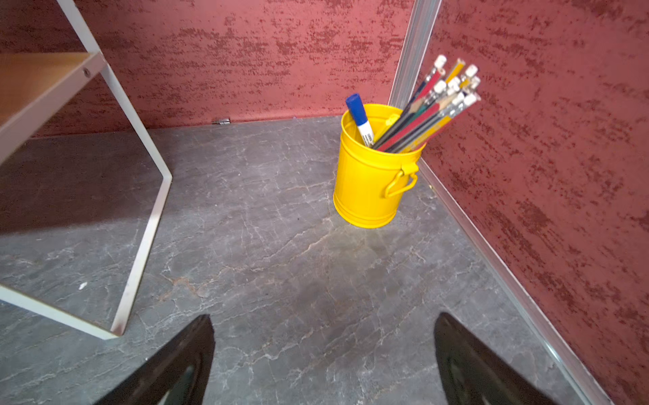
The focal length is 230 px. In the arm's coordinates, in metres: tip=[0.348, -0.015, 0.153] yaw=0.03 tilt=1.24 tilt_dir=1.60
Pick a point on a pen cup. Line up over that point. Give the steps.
Pen cup: at (375, 176)
Where the gripper would land: (319, 385)
Offset right in the picture ~ 0.056 m
Offset up in the picture ~ 0.155 m
Picture right, in the arm's axes = (cos(yaw), sin(yaw)) = (cos(0.03), sin(0.03)) = (1.000, 0.030)
Picture up, in the arm's axes = (-sin(yaw), cos(yaw)) = (-0.030, 1.000)
Move = offset right * picture right + offset up * picture up = 0.056 * (1.000, 0.030) + 0.155 * (-0.030, 1.000) = (0.051, 0.157) m
Goal = tip + move = (0.348, -0.015) + (0.051, 0.157) = (0.399, 0.142) m
Distance to move = sqrt(0.051**2 + 0.157**2) = 0.165 m
Lined up already (within 0.02 m)? 0.165 >= 0.02, so no
